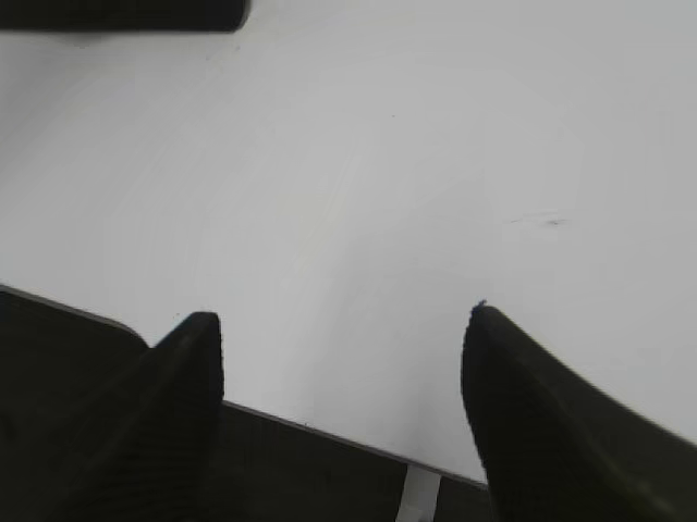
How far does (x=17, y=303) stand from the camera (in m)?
0.321

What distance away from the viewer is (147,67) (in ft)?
1.329

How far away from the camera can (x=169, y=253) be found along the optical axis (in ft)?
1.113

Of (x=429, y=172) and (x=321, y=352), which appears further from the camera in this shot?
(x=429, y=172)

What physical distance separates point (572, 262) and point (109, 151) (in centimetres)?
31.9

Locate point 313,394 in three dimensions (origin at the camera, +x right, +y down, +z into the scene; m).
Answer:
(-0.021, 0.087, 0.304)

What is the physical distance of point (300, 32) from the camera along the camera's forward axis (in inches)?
16.78

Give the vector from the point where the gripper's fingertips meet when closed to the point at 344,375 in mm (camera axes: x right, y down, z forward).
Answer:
(-2, 52, 188)

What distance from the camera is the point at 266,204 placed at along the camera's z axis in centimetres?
35.7

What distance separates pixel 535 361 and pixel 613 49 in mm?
417

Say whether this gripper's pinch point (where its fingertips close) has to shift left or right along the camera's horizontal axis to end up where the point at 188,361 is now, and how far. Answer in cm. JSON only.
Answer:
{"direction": "left", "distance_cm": 2.8}

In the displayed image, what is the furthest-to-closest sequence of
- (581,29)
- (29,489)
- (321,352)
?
(581,29) > (321,352) > (29,489)

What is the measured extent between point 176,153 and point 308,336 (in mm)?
161

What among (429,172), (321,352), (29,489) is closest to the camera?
(29,489)

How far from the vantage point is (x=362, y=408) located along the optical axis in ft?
0.988

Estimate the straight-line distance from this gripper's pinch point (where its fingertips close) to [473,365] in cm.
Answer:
2.8

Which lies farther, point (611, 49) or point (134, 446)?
point (611, 49)

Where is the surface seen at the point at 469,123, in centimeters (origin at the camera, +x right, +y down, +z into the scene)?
(8.7, -8.6, 39.2)

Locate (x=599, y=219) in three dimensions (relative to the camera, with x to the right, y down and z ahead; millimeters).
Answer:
(166, -15, 359)

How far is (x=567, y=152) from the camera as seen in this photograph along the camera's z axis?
383 millimetres

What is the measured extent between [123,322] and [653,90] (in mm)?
411

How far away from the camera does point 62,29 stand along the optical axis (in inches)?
16.62

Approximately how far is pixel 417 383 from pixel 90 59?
0.336m

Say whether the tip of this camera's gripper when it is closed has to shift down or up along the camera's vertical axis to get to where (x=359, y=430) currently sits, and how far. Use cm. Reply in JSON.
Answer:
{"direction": "down", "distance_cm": 7.9}

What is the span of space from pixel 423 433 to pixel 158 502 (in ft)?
0.769

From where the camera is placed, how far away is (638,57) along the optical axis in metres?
0.426

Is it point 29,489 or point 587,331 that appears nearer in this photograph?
point 29,489
